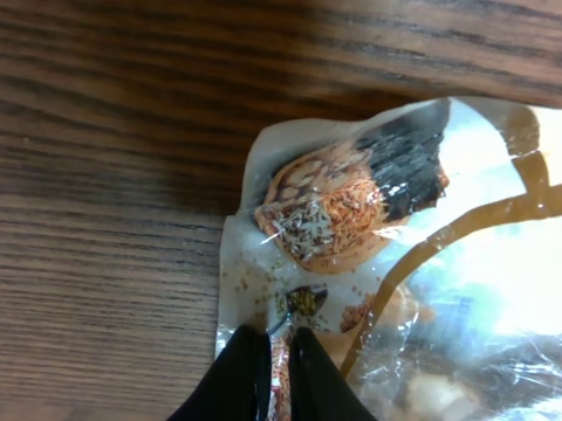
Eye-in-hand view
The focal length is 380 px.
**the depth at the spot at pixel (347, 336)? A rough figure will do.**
The camera is 4 in from the spot at pixel (347, 336).

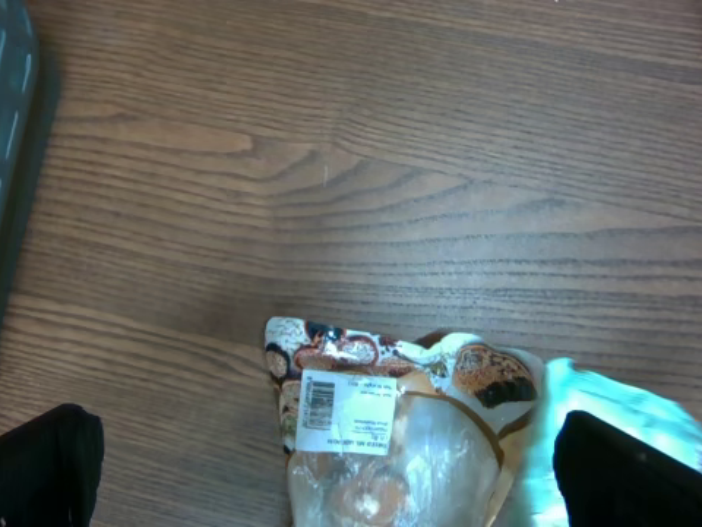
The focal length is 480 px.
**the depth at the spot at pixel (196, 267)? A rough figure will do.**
The camera is 11 in from the spot at pixel (196, 267).

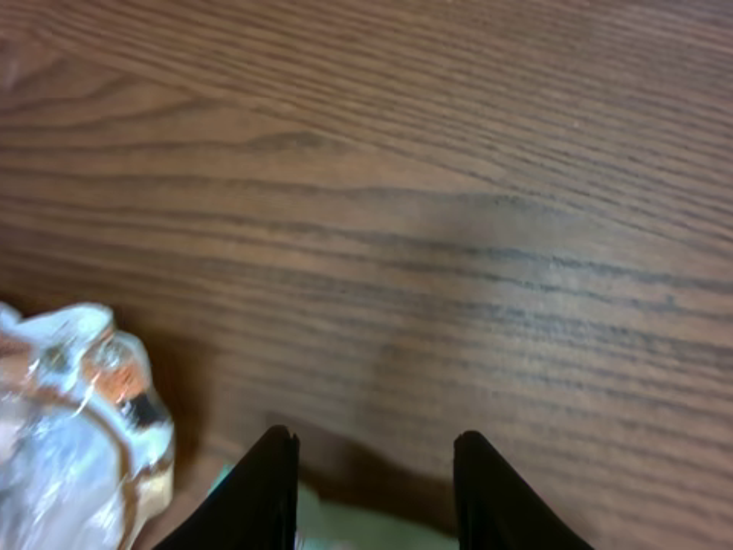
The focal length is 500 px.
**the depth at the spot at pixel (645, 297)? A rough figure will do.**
The camera is 7 in from the spot at pixel (645, 297).

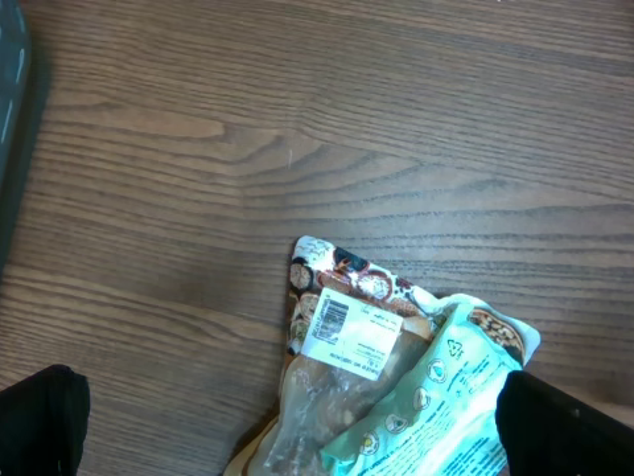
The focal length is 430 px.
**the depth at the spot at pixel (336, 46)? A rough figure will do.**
The camera is 11 in from the spot at pixel (336, 46).

